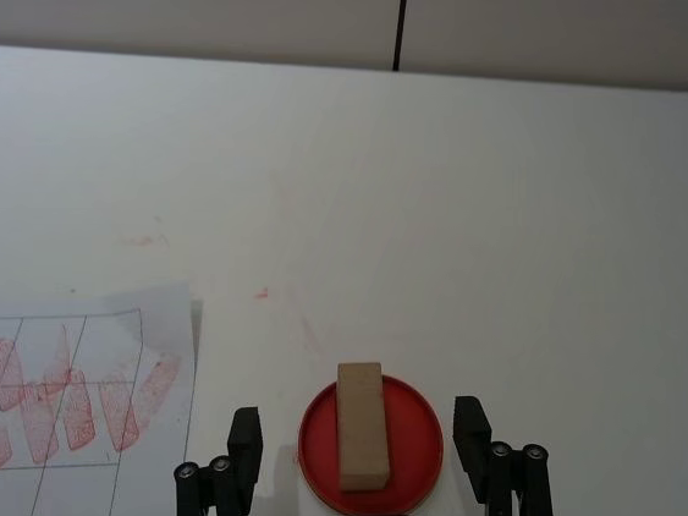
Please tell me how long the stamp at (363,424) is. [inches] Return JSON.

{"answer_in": 2.2}

